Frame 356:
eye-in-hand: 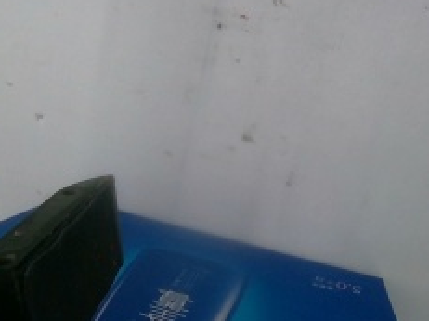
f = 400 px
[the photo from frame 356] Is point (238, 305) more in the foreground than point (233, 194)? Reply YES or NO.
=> YES.
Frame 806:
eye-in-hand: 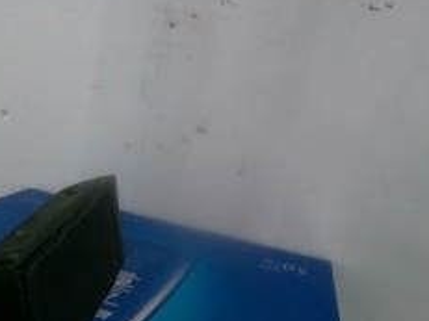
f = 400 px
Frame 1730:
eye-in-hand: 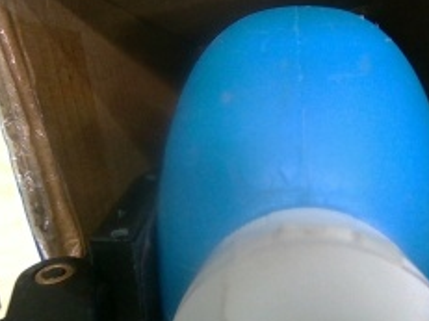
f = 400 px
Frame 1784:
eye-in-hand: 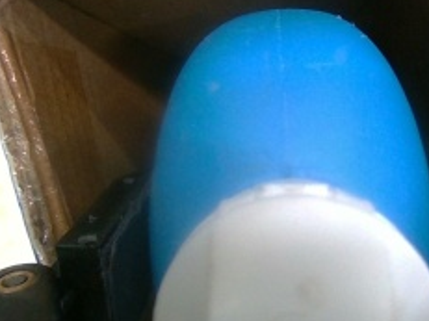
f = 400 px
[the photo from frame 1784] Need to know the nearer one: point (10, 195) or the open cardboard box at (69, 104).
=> open cardboard box at (69, 104)
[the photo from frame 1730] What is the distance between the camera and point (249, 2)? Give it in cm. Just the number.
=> 14.6
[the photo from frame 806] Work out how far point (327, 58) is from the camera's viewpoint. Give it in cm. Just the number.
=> 27.1
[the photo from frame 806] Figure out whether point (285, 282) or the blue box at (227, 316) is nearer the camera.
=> blue box at (227, 316)
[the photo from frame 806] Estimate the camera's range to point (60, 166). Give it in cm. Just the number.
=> 32.6
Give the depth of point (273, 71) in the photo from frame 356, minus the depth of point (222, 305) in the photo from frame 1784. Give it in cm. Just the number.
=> 20.9
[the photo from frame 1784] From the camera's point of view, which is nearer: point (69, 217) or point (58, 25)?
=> point (69, 217)
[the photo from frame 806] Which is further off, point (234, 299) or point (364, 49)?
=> point (364, 49)
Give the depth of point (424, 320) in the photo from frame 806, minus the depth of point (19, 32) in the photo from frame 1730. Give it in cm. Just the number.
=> 21.3
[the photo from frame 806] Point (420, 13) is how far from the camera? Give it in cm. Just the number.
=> 25.4
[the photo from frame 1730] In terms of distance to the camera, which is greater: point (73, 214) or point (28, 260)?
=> point (28, 260)
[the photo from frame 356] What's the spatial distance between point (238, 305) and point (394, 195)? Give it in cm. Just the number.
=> 13.2
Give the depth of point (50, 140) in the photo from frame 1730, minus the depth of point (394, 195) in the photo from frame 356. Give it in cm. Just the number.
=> -18.2
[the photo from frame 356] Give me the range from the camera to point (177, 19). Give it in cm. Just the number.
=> 27.4
